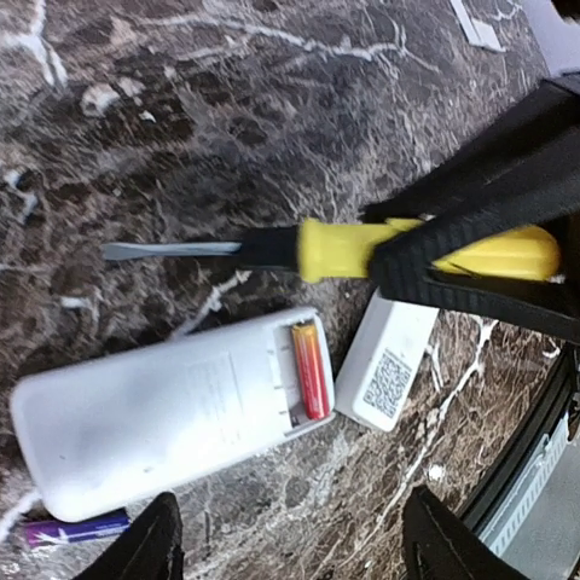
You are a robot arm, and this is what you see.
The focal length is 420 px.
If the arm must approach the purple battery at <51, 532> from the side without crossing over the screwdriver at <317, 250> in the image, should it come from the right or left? Left
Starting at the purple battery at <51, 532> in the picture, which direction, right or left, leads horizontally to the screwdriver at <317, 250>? Right
